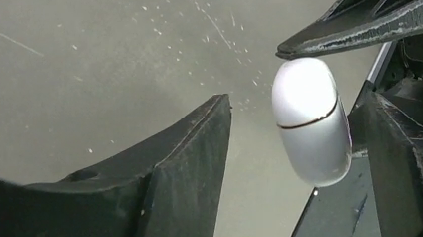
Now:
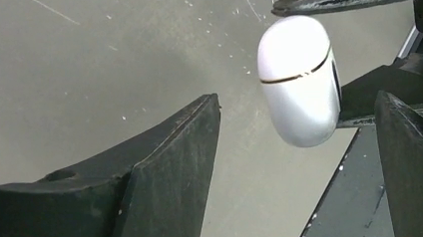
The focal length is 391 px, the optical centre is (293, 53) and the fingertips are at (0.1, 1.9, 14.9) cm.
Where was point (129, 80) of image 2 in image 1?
[95, 111]
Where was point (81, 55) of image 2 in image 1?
[44, 86]
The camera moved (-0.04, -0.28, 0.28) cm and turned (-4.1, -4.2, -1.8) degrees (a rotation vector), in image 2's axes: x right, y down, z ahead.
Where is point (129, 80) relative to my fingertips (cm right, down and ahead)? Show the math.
Match in image 1: (95, 111)
Lens distortion: small
Corrected for the turn = (95, 111) rotated by (4.1, 4.2, 1.8) degrees = (130, 76)
Shift in y = 76 - 80 = -4 px, too small to triangulate
Estimated depth: about 30.1 cm
Right of the camera = (x - centre x) * depth / focal length = (129 - 293) * 30.1 / 391 = -12.6 cm
Down from the camera = (y - centre y) * depth / focal length = (80 - 53) * 30.1 / 391 = 2.1 cm
Offset = (right, down, depth) - fingertips = (-12.6, 2.1, 30.1) - (0.1, 1.9, 14.9) = (-12.7, 0.2, 15.2) cm
Is that point where the fingertips would close? no
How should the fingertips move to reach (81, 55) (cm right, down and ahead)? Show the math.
Match in image 1: (44, 86)
Lens distortion: small
Corrected for the turn = (44, 86) rotated by (4.1, 4.2, 1.8) degrees = (83, 50)
Shift in y = 50 - 55 = -5 px, too small to triangulate
Estimated depth: about 28.5 cm
Right of the camera: about -15.6 cm
Down from the camera: about 0.1 cm
Offset = (right, down, depth) - fingertips = (-15.6, 0.1, 28.5) - (0.1, 1.9, 14.9) = (-15.7, -1.8, 13.6) cm
Is that point where the fingertips would close? no
